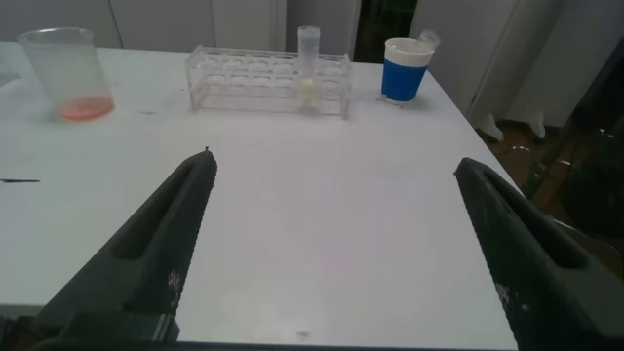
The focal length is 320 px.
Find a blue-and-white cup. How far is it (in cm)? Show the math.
Position in the image: (408, 54)
Edge pixels: (405, 102), (410, 38)
Apparent size = √((410 - 405)² + (102 - 38)²) = 64 px
Physical size ≈ 10.3 cm
Distance from the camera = focal length × physical size / apparent size = 320 × 10.3 / 64 = 51.5 cm
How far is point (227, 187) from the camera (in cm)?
35.7
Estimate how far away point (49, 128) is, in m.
0.425
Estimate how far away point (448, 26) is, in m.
1.431
